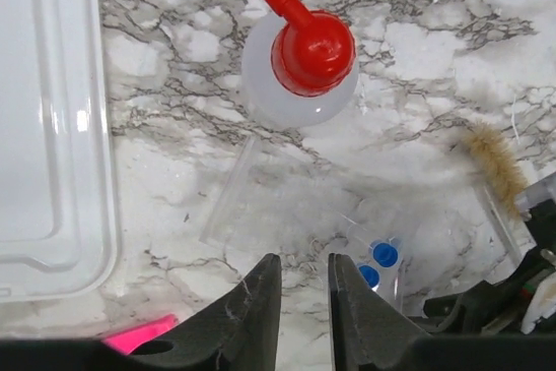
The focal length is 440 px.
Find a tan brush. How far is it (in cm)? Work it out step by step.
Pixel: (484, 141)
Edges: (486, 176), (514, 159)
Size in pixels = sqrt((514 - 486)^2 + (176 - 159)^2) = 33 px
Physical size: about 2.5 cm
Distance from the camera = focal length * physical size / size in pixels = 440 * 2.5 / 33 = 33.3 cm
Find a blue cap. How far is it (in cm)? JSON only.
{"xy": [386, 253], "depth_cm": 25.2}
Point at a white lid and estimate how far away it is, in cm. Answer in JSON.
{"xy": [15, 240], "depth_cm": 27.3}
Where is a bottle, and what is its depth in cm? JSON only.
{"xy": [298, 59], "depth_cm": 17.1}
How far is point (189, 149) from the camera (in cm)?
30.2
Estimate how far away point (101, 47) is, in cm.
27.7
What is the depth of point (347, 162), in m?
0.327
